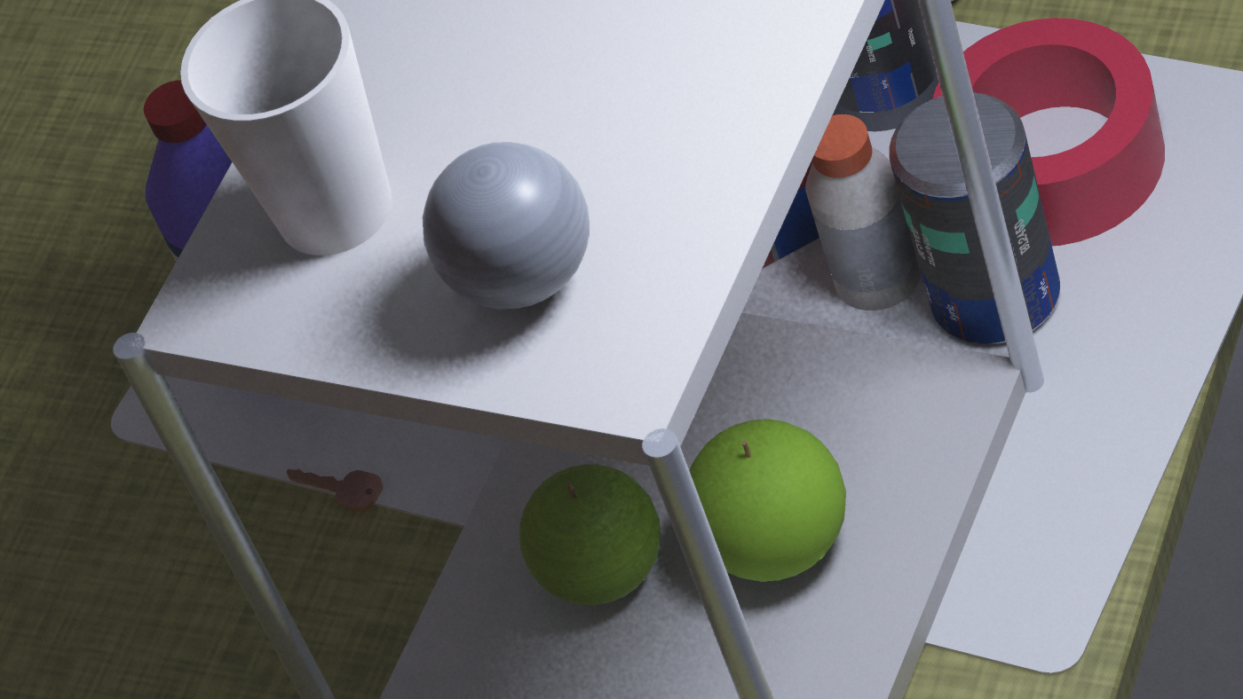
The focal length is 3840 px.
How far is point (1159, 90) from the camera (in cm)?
198.8
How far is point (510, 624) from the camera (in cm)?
184.9
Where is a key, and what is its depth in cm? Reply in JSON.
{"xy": [345, 489], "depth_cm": 194.5}
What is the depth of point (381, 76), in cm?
164.6
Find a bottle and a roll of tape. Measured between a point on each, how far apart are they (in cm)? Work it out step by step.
Bottle: at (860, 218), depth ≈ 188.6 cm
Roll of tape: at (1090, 82), depth ≈ 197.0 cm
Gap in the image plane ≈ 14.3 cm
Depth gap = 197.0 - 188.6 = 8.4 cm
Straight-line distance = √(gap in the image plane² + depth gap²) = √(14.3² + 8.4²) = 16.6 cm
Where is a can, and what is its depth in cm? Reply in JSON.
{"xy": [954, 221], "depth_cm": 183.3}
